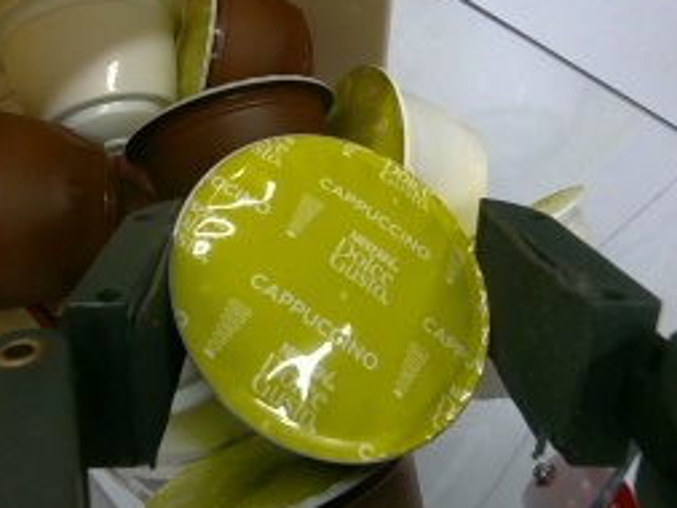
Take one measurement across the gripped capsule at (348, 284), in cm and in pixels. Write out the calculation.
Actual size ≈ 4.5 cm
Endpoints: (206, 380), (453, 215)
Size in pixels = √((453 - 206)² + (380 - 215)²) = 297 px
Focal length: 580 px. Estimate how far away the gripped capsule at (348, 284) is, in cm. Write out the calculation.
Depth = focal length × actual size / size in pixels = 580 × 4.5 / 297 = 8.8 cm
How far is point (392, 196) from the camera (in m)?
0.090
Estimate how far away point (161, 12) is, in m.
0.154
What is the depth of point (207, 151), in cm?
11.5
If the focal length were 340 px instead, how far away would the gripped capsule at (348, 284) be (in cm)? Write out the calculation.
Depth = focal length × actual size / size in pixels = 340 × 4.5 / 297 = 5.2 cm
